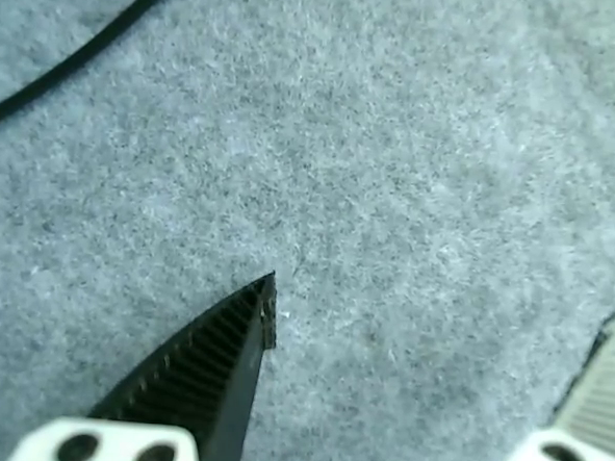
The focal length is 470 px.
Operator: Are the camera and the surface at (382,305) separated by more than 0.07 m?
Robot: yes
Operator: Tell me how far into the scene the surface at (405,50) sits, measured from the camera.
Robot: 0.122 m
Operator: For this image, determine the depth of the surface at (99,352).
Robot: 0.126 m
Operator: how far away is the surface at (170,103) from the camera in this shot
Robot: 0.119 m
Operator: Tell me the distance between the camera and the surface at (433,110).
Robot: 0.124 m
